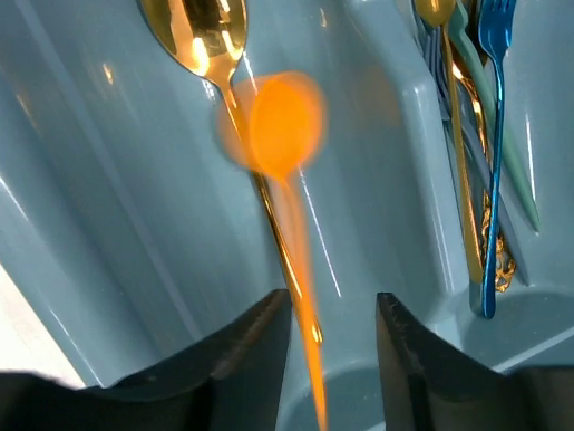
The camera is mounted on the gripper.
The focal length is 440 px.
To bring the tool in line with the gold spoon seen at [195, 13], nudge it left.
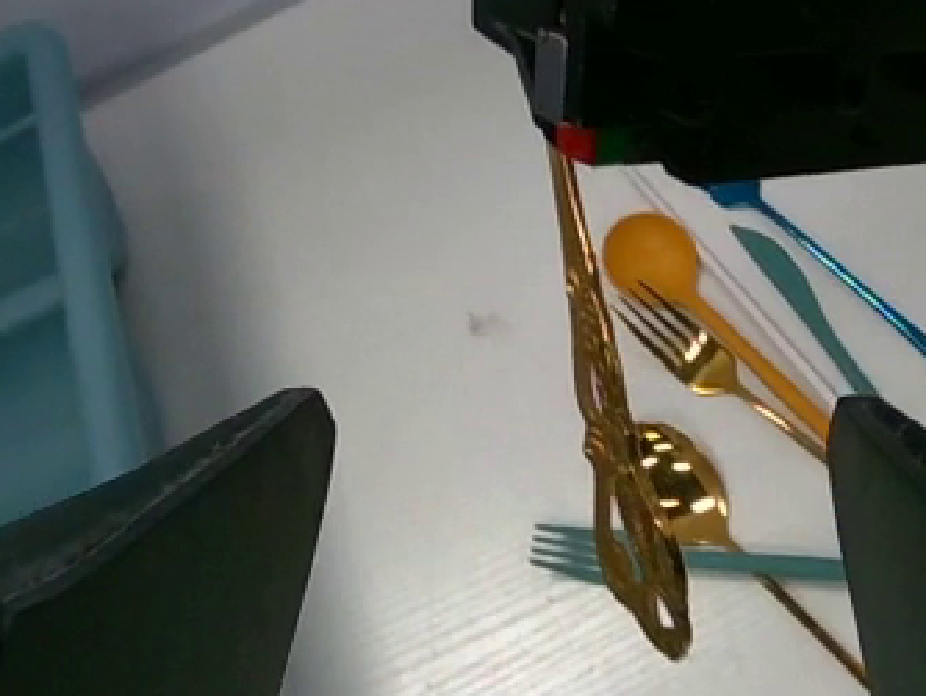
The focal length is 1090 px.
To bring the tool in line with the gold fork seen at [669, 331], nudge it right.
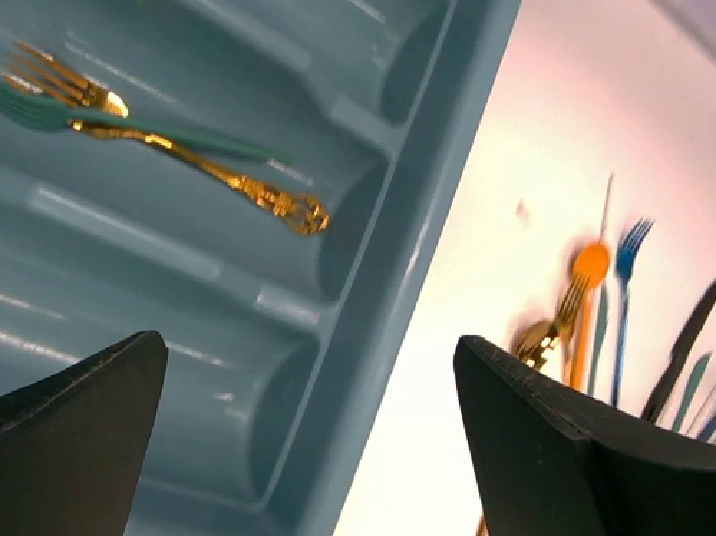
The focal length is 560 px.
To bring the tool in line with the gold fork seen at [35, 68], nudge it left.
